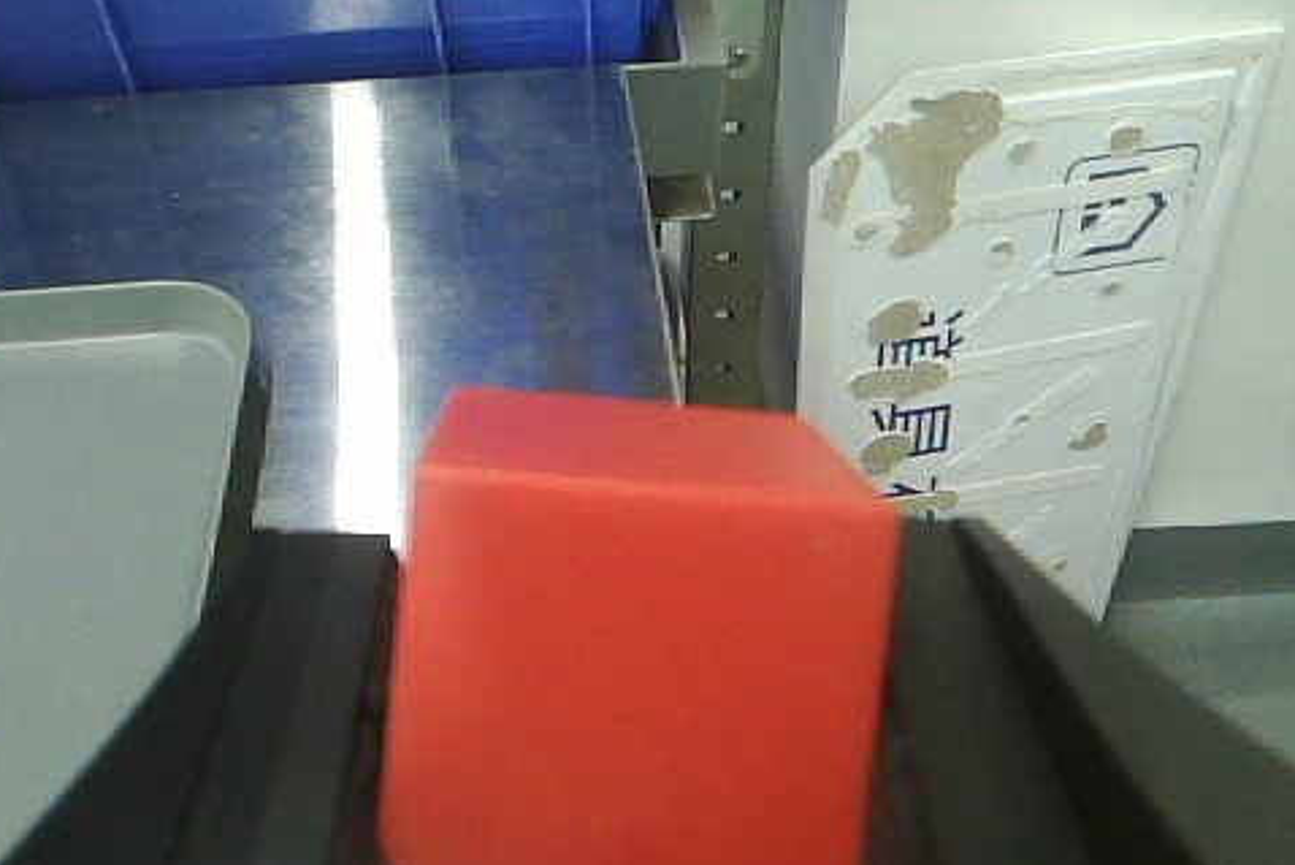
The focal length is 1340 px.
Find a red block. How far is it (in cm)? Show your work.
Location: (646, 614)
Edges: (394, 660), (880, 702)
Apparent size = √((880 - 394)² + (702 - 660)²) = 488 px
Actual size ≈ 3.2 cm
Depth = focal length · actual size / apparent size = 1340 · 3.2 / 488 = 8.8 cm
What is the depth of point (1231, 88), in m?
0.900
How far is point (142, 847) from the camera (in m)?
0.070
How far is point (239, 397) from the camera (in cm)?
42.1
